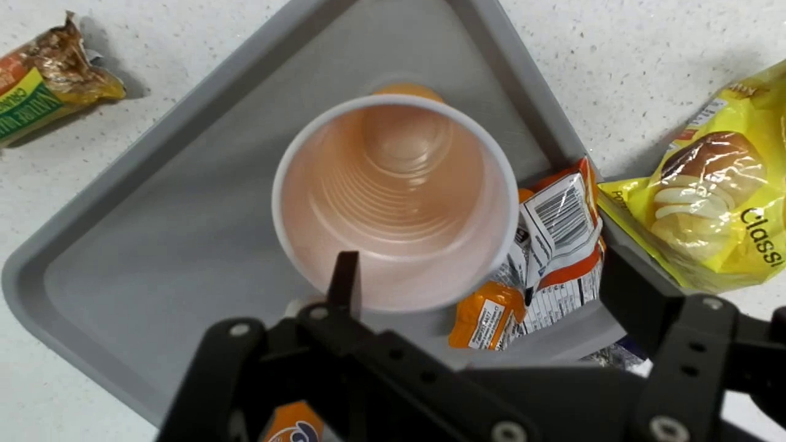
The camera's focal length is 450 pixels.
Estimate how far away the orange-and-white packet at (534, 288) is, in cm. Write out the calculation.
Actual size ≈ 12.2 cm
Opposite edges: (501, 349), (595, 177)
Apparent size = √((595 − 501)² + (349 − 177)²) = 196 px
Depth = focal length × actual size / apparent size = 450 × 12.2 / 196 = 28.0 cm
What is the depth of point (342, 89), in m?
0.267
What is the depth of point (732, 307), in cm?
11.1
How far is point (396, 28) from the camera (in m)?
0.250
